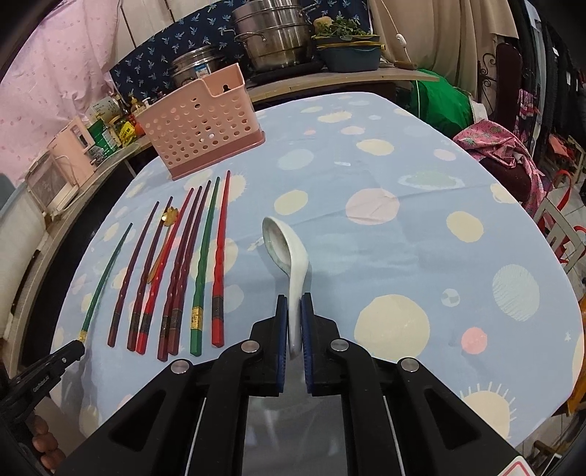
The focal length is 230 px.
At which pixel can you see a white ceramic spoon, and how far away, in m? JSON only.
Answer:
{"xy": [284, 241], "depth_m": 0.151}

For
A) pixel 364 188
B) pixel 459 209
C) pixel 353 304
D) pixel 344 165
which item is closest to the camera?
pixel 353 304

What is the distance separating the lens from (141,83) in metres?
0.826

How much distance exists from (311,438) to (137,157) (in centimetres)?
98.6

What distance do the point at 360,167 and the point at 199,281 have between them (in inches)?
7.85

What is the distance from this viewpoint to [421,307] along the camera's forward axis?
0.125 metres

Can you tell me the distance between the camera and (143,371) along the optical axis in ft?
0.458

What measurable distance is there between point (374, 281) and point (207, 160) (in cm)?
32.9

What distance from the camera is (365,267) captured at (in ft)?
0.507

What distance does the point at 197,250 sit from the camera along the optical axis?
0.707 ft

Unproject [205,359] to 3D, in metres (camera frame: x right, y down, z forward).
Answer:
(-0.064, 0.081, 0.139)

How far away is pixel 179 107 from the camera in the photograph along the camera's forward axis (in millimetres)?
267

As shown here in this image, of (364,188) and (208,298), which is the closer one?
(208,298)

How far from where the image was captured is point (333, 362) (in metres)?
0.070

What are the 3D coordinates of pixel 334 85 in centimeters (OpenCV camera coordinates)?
(11.7, -47.2, 54.1)

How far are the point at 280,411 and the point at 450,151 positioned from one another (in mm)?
321

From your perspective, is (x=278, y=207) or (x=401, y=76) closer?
(x=278, y=207)

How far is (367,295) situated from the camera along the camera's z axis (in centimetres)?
14.2
